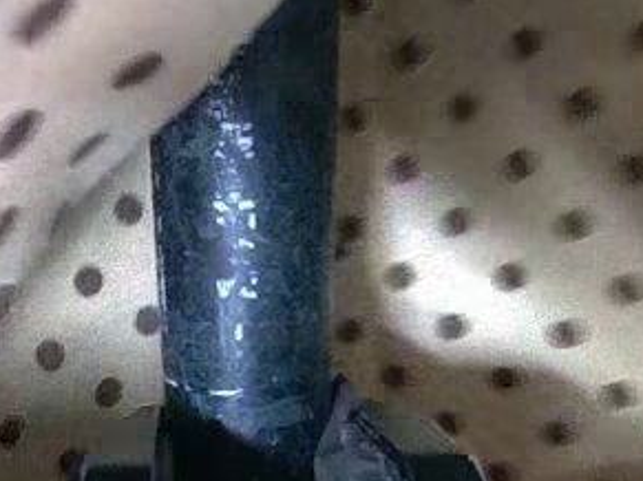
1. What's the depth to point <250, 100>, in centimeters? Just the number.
7.9
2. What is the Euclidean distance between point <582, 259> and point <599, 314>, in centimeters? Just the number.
0.7
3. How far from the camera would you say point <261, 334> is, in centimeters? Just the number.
8.6
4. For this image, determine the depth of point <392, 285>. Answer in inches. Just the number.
4.6
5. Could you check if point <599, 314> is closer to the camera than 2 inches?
No.
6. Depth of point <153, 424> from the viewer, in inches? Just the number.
3.5
